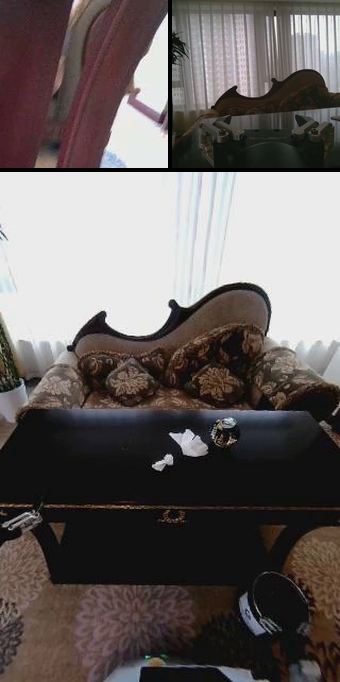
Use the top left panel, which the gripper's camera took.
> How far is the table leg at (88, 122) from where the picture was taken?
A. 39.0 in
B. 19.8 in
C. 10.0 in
B
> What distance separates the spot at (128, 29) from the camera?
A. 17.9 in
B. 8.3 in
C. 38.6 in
A
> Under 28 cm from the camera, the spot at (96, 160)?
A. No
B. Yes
A
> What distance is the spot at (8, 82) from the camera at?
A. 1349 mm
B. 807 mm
B
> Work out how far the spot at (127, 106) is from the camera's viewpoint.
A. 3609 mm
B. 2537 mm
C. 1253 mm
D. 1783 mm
B
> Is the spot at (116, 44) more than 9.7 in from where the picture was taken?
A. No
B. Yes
B
